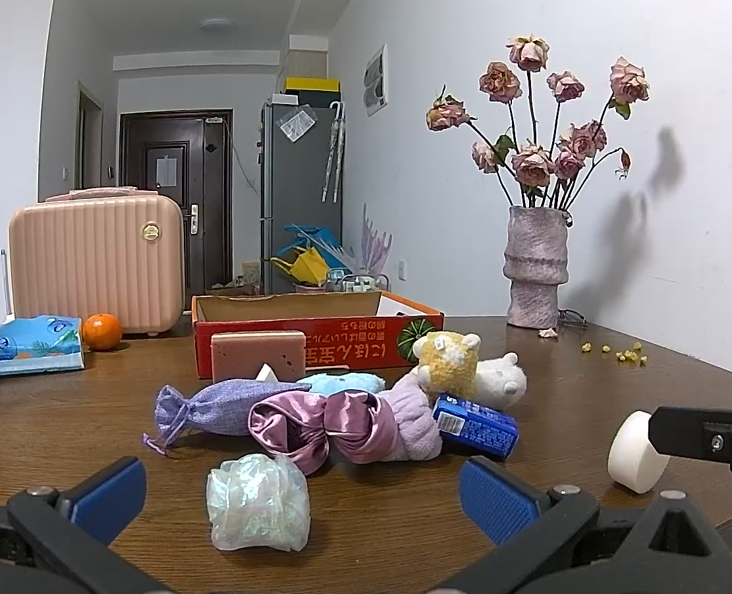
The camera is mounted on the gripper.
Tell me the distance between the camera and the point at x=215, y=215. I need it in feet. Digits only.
15.8
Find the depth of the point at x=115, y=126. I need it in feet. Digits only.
14.1
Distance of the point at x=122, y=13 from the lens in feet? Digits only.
10.1
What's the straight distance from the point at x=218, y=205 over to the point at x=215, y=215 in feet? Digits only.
0.4
